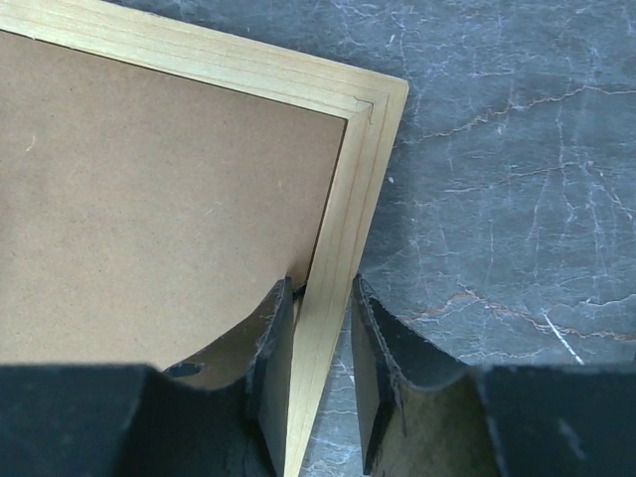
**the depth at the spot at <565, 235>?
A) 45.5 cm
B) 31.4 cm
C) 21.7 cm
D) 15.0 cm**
D)

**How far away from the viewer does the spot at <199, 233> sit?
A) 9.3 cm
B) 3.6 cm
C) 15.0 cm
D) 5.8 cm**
C)

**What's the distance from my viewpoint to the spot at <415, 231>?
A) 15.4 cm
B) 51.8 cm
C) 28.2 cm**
A)

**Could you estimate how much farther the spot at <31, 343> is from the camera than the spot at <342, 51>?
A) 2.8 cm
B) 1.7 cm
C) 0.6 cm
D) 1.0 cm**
A)

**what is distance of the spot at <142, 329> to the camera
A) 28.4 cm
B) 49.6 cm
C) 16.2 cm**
C)

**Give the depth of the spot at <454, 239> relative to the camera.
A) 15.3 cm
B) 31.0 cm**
A)

